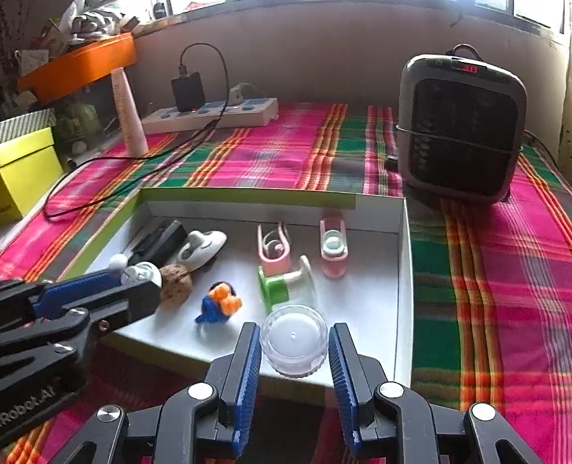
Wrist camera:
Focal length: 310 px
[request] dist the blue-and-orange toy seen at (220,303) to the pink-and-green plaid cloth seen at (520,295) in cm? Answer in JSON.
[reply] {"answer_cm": 21.2}
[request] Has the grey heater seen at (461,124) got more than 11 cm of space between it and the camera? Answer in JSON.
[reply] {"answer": true}
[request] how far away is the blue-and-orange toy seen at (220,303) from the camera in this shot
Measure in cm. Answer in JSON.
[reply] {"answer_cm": 18.2}
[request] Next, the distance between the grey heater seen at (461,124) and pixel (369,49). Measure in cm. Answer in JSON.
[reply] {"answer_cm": 35.7}
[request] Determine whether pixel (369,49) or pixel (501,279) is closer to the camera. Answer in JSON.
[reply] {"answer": "pixel (501,279)"}
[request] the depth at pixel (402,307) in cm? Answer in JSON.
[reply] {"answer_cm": 17.9}
